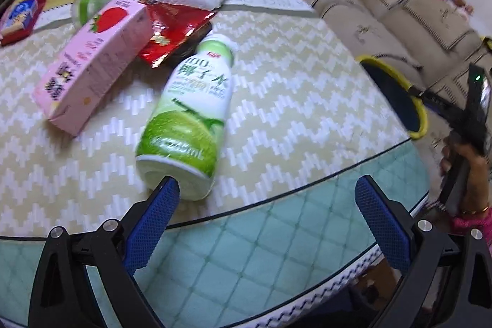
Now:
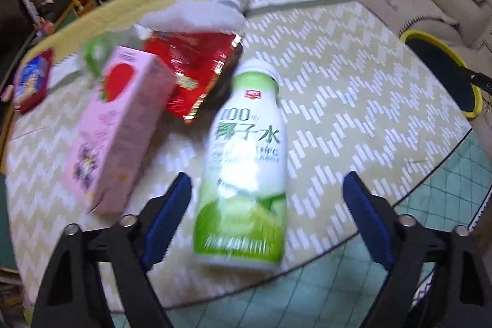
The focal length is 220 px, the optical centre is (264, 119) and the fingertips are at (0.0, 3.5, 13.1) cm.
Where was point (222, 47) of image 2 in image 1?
[196, 19]
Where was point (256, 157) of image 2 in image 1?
[206, 91]
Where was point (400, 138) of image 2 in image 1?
[334, 126]
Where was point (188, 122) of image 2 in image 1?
[154, 66]
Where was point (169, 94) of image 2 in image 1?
[144, 45]
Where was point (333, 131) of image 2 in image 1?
[273, 106]
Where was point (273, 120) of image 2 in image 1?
[226, 73]
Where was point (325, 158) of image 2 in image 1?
[262, 126]
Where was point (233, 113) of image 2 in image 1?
[195, 61]
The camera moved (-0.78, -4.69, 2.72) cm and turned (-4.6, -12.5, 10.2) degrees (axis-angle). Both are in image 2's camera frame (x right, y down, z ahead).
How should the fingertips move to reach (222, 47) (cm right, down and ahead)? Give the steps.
Same point in image 1: (196, 19)
Lens distortion: too large to triangulate
Estimated depth ≈ 17.0 cm
Right of the camera ≈ -3.4 cm
Down from the camera ≈ -5.9 cm
From the fingertips = (right, down, depth) − fingertips = (-3.4, -5.9, 17.0) − (0.0, 3.5, 13.1) = (-3.4, -9.4, 3.9) cm
Would closing now pinch that exact spot? no
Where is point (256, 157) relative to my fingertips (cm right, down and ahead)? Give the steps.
Same point in image 1: (206, 91)
Lens distortion: small
Without the rotation = (206, 91) rotated by (4.6, 12.5, -10.2) degrees = (249, 80)
Disparity in y = 80 − 157 = -77 px
Pixels from centre = 80 − 119 = -39 px
Depth = (focal length × move down − pixels from centre × move ahead) / disparity = (220 × (-4.69) − (-39) × 2.72) / (-77) = (-1031.8 − (-106.08)) / (-77) = -925.72 / (-77) = 12.0 cm
Right of the camera = (x − centre x) × depth / focal length = (256 − 264) × 12.0 / 220 = -0.4 cm
Down from the camera = (y − centre y) × depth / focal length = (157 − 119) × 12.0 / 220 = 2.1 cm
From the fingertips = (right, down, depth) − fingertips = (-0.4, 2.1, 12.0) − (0.0, 3.5, 13.1) = (-0.4, -1.4, -1.1) cm
Would closing now pinch that exact spot? maybe
